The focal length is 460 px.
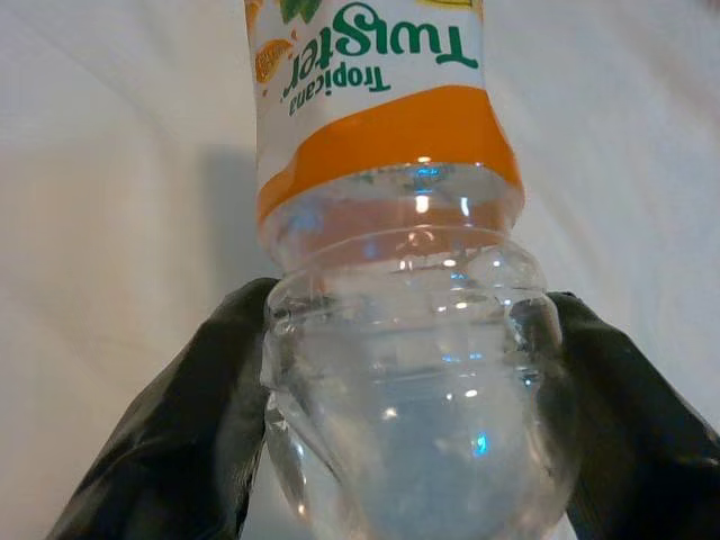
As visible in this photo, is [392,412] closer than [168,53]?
Yes

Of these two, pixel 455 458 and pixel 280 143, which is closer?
pixel 455 458

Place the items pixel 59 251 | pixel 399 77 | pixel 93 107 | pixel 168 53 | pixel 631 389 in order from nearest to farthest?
pixel 631 389
pixel 399 77
pixel 59 251
pixel 93 107
pixel 168 53

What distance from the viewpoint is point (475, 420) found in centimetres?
6.9

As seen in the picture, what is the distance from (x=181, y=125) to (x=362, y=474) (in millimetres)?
158

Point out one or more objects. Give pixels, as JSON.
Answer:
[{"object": "bottle", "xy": [406, 336]}]

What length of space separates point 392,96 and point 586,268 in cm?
16.7

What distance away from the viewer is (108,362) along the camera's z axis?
0.12m

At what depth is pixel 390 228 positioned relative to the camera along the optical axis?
8.3 cm

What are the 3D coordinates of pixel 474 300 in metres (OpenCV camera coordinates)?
(0.018, 0.005, 0.076)

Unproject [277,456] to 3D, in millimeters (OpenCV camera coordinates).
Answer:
(-15, 31, 78)

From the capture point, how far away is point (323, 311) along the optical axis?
3.04 inches

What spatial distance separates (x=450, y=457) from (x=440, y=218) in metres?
0.04

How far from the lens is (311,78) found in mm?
89

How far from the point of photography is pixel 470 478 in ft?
0.22

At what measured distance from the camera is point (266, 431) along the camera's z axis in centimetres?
8.0

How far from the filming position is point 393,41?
0.09m
